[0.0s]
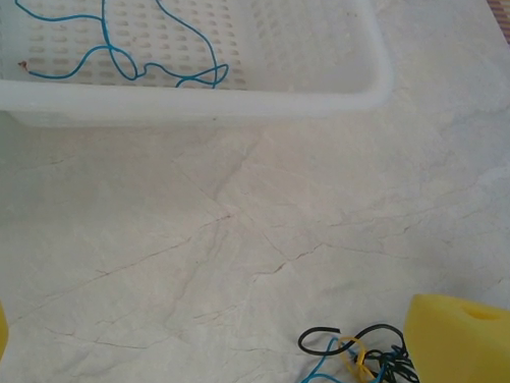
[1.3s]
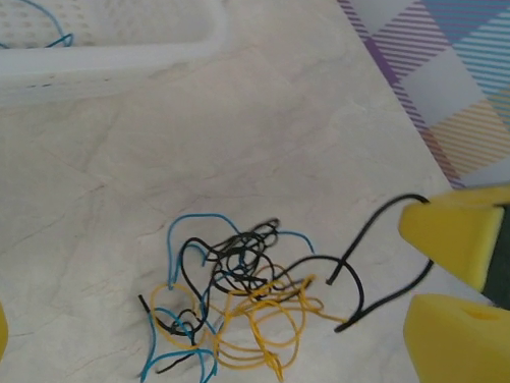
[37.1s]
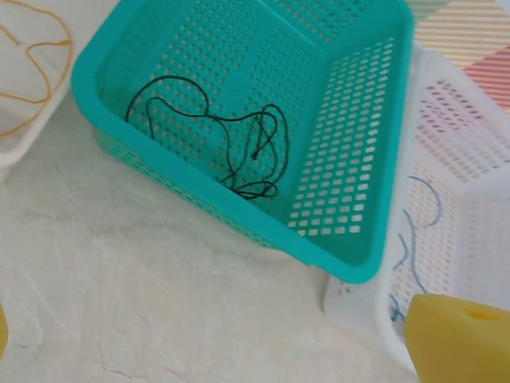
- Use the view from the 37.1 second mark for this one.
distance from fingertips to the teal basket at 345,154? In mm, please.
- 330 millimetres
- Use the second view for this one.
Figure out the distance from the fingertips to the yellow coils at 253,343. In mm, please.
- 233 millimetres
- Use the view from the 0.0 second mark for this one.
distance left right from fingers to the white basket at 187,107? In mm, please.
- 7 millimetres left
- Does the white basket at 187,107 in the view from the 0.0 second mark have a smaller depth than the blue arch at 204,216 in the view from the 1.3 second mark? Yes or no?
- yes
